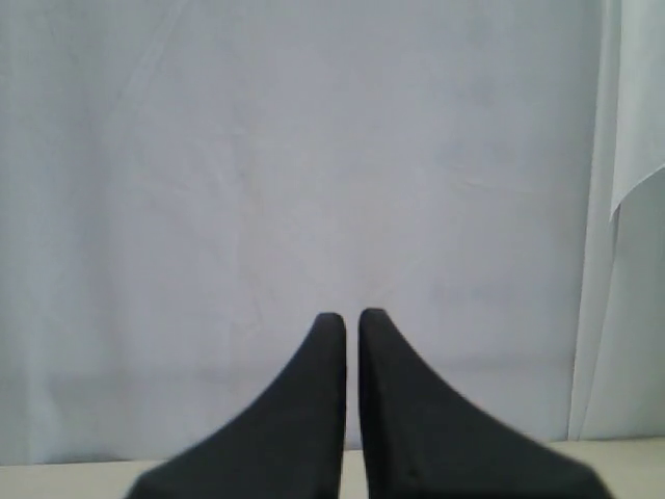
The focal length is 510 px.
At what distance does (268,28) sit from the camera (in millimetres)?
674

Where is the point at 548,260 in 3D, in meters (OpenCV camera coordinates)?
(0.296, 0.043, 0.704)

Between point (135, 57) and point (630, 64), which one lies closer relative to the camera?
point (630, 64)

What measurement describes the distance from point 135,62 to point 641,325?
0.76m

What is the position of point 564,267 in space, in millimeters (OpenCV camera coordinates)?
(319, 53, 705)

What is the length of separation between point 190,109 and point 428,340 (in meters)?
0.45

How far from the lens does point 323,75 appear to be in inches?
26.78

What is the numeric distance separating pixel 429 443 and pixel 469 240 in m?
0.66

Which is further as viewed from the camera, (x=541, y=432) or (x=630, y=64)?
(x=541, y=432)

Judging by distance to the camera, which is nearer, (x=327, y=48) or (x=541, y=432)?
(x=327, y=48)

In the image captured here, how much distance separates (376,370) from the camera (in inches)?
3.44

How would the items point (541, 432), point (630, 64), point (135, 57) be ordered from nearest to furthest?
point (630, 64) < point (135, 57) < point (541, 432)

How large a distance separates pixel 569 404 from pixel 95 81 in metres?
0.78

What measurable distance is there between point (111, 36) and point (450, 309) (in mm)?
577

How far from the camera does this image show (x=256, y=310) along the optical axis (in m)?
0.70

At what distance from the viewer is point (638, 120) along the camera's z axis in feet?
1.97

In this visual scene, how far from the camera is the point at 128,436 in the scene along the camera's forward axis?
2.326 ft

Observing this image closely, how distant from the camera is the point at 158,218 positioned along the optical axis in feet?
2.26

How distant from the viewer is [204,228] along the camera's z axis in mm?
692

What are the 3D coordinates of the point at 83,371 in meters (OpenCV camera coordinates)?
(-0.336, 0.193, 0.700)

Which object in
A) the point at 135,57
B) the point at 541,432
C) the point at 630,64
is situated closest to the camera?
the point at 630,64

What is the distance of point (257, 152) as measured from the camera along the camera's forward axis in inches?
27.00

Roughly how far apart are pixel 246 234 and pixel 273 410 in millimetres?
628
